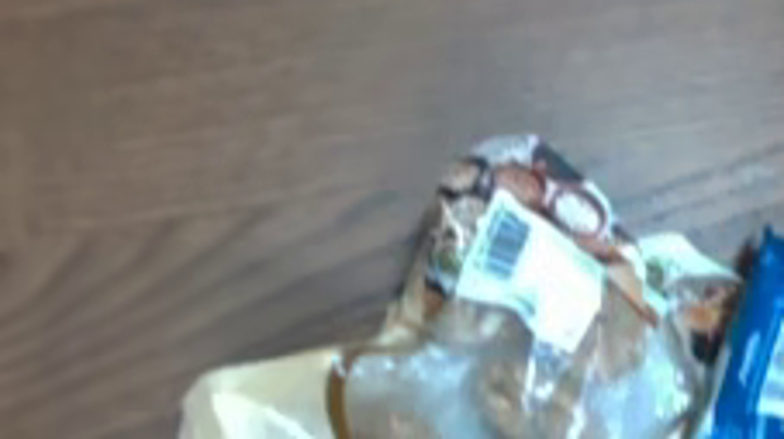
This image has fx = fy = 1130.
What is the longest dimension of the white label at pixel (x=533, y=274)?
4.9 cm

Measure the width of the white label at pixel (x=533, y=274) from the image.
3.3 cm

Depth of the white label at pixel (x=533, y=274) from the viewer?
39.2 cm

